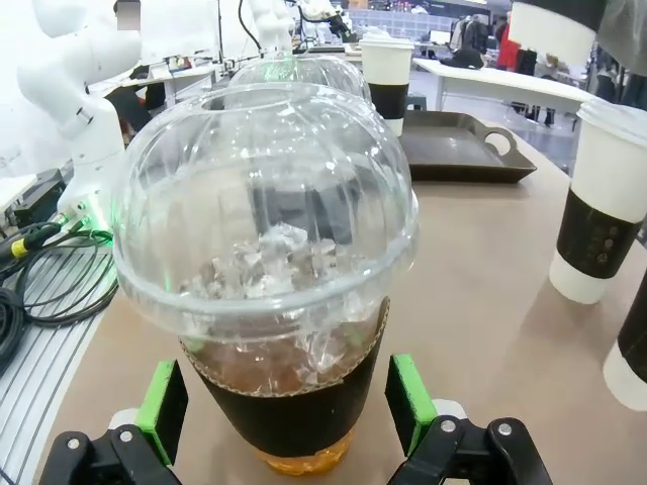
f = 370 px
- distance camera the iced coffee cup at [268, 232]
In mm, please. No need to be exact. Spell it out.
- seventy-eight millimetres
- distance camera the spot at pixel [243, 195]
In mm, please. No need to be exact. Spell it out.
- seventy-seven millimetres
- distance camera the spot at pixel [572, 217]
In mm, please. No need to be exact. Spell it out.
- two hundred forty-nine millimetres
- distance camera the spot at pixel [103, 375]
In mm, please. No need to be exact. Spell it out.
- two hundred seventeen millimetres
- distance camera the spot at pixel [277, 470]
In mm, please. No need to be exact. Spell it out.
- one hundred sixty-nine millimetres
